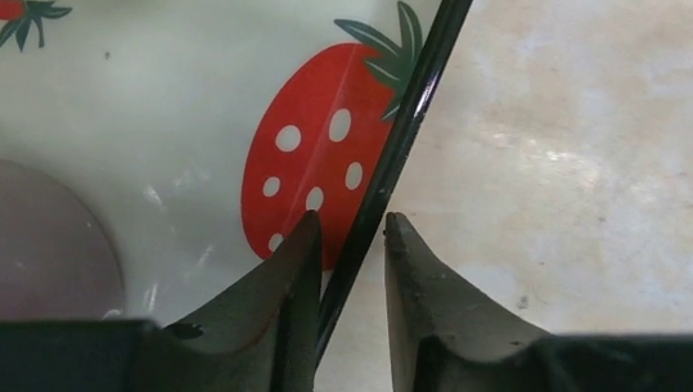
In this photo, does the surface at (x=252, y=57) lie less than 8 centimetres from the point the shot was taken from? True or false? false
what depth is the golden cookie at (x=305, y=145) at The camera can't see the golden cookie from here.
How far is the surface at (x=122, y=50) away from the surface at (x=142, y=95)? 1.4 centimetres
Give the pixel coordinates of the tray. (x=185, y=66)
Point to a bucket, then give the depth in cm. I can't spot any bucket.
